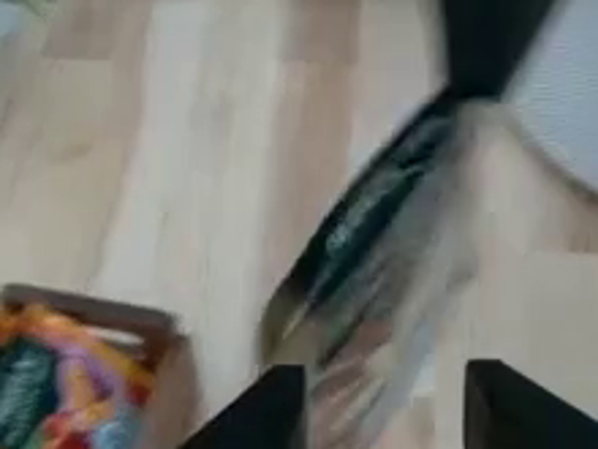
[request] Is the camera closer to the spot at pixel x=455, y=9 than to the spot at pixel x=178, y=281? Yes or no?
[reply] yes
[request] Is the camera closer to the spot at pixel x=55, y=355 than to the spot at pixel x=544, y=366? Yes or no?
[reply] yes
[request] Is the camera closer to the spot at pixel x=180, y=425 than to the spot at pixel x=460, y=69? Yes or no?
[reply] no
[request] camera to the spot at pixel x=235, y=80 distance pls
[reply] 486mm
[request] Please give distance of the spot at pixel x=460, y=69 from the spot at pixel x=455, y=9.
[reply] 8mm
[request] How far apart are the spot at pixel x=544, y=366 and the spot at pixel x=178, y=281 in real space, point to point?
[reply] 170mm
